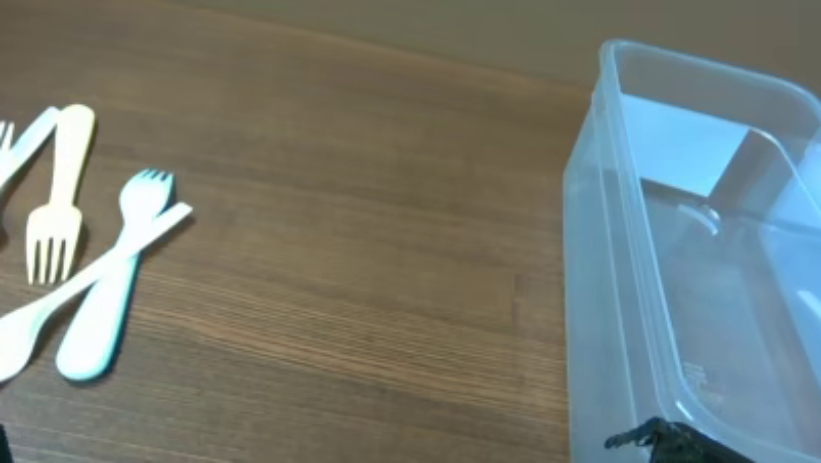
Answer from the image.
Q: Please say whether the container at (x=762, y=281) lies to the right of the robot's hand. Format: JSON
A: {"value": true}
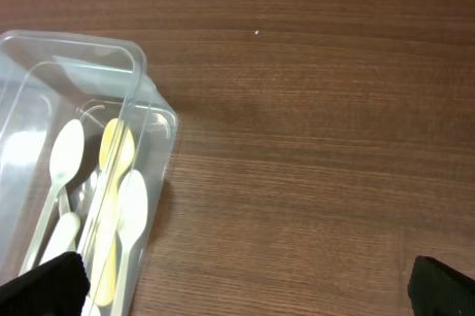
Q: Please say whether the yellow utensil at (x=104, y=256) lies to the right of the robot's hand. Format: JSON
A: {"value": false}
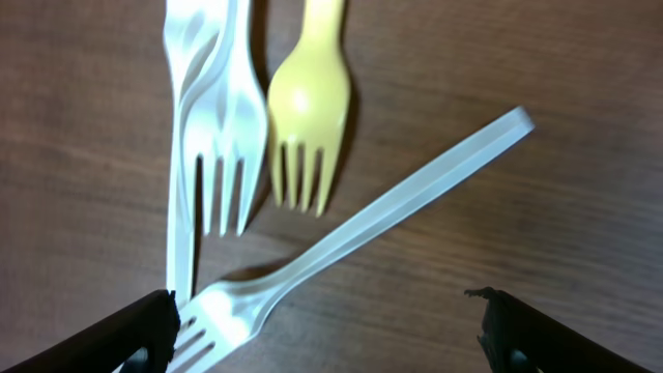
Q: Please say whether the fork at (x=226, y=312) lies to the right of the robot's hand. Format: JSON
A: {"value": false}
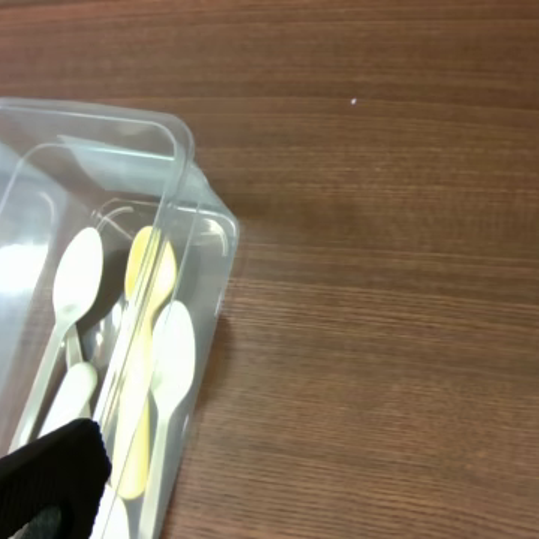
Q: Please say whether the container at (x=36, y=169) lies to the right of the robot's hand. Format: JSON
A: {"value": false}
